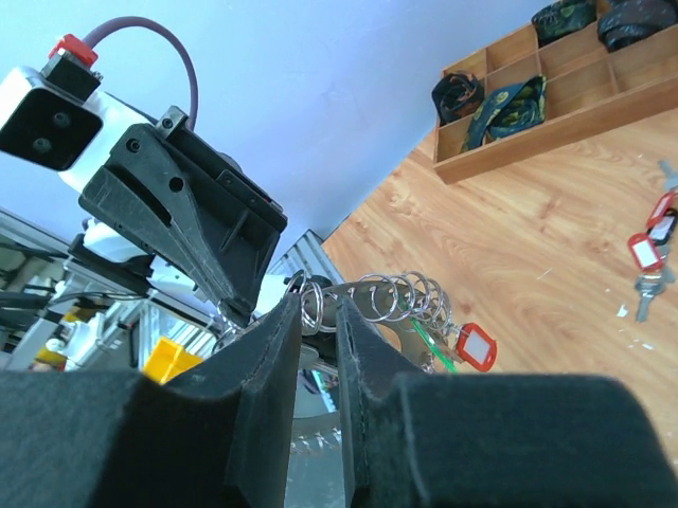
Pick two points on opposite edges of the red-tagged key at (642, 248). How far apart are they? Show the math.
Actual size ≈ 4.5 cm
Endpoints: (635, 234), (653, 270)
Size in the image = √((653 − 635)² + (270 − 234)²) = 40 px
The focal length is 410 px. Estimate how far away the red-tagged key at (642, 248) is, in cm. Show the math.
Depth = focal length × actual size ÷ size in the image = 410 × 4.5 ÷ 40 = 46.1 cm
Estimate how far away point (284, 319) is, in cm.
11.7
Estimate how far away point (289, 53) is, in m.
0.699
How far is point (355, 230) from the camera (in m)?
0.790
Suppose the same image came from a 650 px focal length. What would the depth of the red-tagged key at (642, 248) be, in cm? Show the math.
Depth = focal length × actual size ÷ size in the image = 650 × 4.5 ÷ 40 = 73.1 cm
